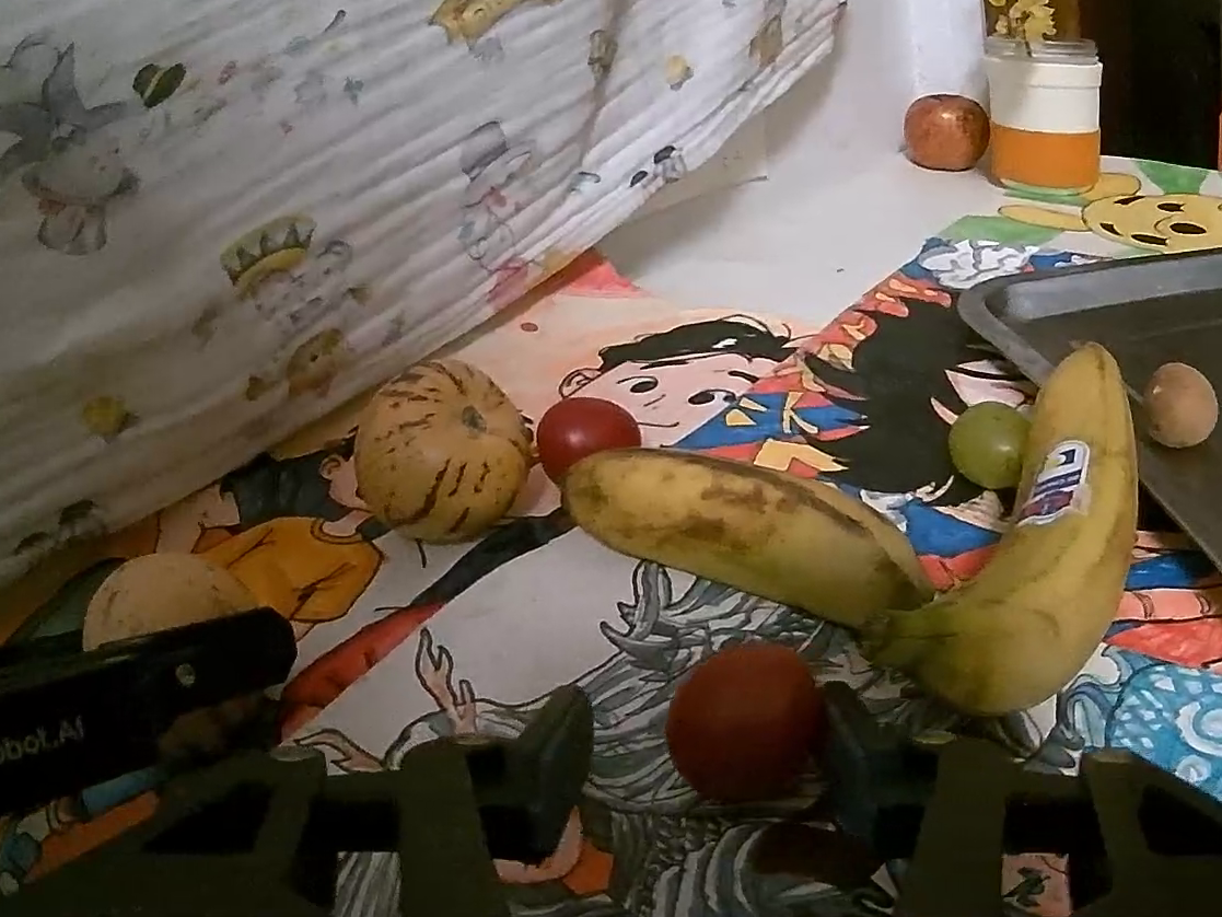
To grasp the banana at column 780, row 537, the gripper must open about 30 mm.
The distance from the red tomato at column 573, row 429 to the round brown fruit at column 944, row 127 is 442 mm.
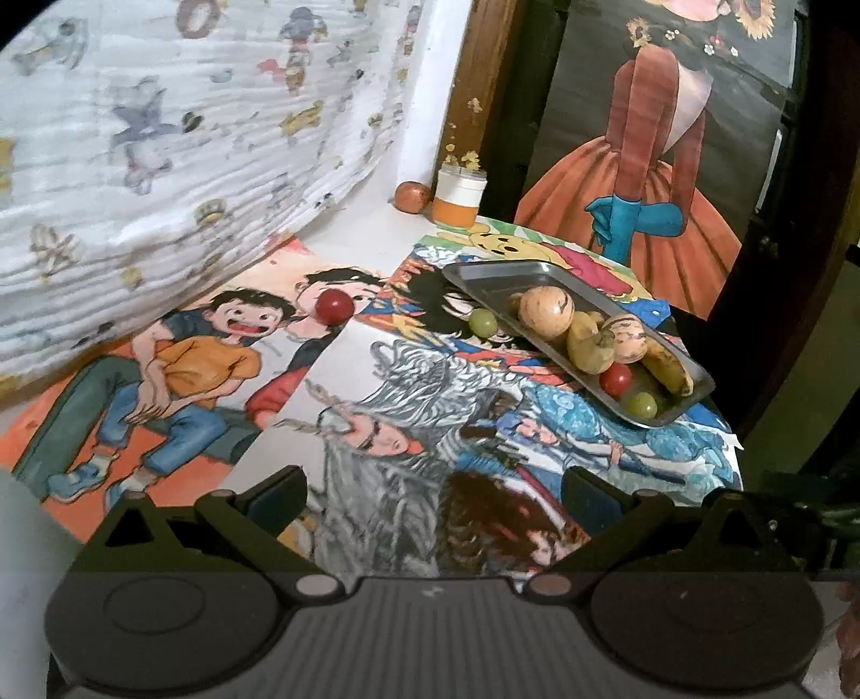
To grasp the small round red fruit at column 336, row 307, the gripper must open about 33 mm.
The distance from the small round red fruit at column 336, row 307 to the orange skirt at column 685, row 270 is 937 mm.
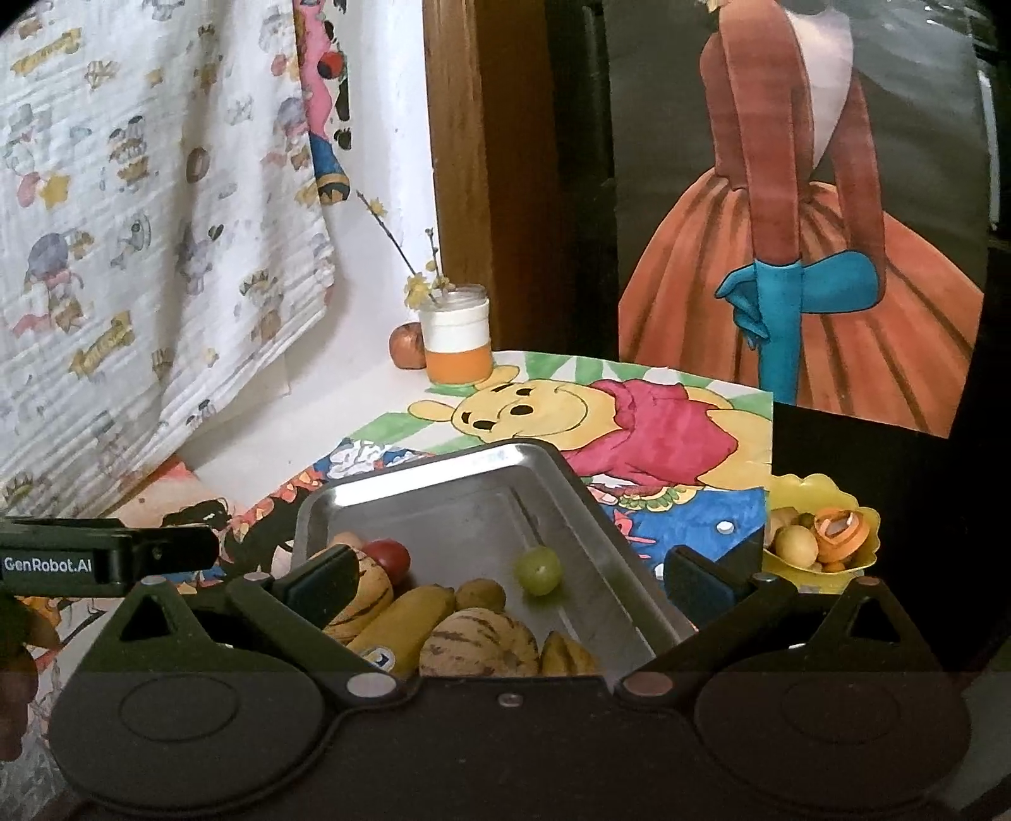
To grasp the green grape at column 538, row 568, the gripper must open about 25 mm.
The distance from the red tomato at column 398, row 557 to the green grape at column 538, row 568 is 83 mm.
